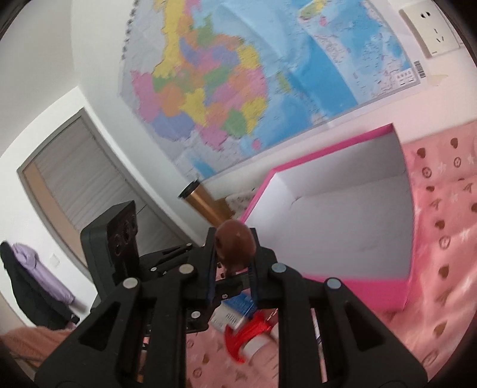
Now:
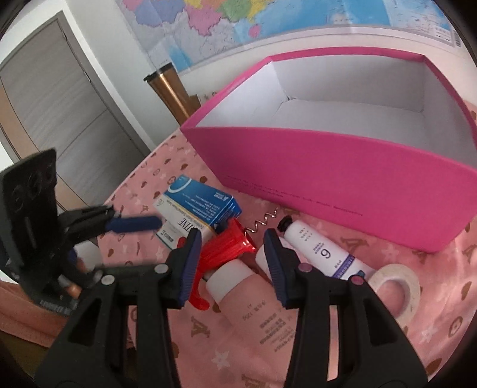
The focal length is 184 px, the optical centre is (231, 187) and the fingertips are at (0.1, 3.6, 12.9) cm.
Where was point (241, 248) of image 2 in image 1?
[263, 327]
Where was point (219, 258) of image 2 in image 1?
[250, 334]
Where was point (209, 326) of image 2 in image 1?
[246, 374]
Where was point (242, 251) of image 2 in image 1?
[263, 329]
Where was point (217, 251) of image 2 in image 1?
[249, 330]
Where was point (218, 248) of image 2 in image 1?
[250, 328]
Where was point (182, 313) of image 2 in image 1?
[229, 368]
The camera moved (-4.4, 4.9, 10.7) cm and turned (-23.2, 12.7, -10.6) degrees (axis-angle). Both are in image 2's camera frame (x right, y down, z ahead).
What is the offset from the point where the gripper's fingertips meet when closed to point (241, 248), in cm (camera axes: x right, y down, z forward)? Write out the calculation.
Match in image 1: (263, 327)
Lens distortion: large, but it mostly cancels out here
With the camera's turn undone = (263, 327) rotated by (23.2, -12.7, 10.6) degrees = (204, 233)
Shift in x = 204 - 241 = -37 px
Pixels from centre = 204 - 231 = -27 px
Depth = (focal length * move right - pixels from centre * move ahead) / shift = (184 * (-4.4) - (-27) * 10.7) / (-37) = (-809.6 - (-288.9)) / (-37) = -520.7 / (-37) = 14.1 cm
Right of the camera: about 0.8 cm
Down from the camera: about 4.9 cm
From the fingertips = (right, down, depth) - fingertips = (0.8, 4.9, 14.1) - (0.1, 3.6, 12.9) = (0.7, 1.3, 1.2) cm
Would the fingertips close on that exact spot? maybe
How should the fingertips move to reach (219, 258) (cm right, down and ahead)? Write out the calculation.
Match in image 1: (250, 334)
Lens distortion: large, but it mostly cancels out here
With the camera's turn undone = (250, 334) rotated by (23.2, -12.7, 10.6) degrees = (193, 236)
Shift in x = 193 - 219 = -26 px
Pixels from centre = 193 - 231 = -38 px
Depth = (focal length * move right - pixels from centre * move ahead) / shift = (184 * (-4.4) - (-38) * 10.7) / (-26) = (-809.6 - (-406.6)) / (-26) = -403 / (-26) = 15.5 cm
Right of the camera: about -1.1 cm
Down from the camera: about 6.4 cm
From the fingertips = (right, down, depth) - fingertips = (-1.1, 6.4, 15.5) - (0.1, 3.6, 12.9) = (-1.2, 2.8, 2.6) cm
Would the fingertips close on that exact spot? no
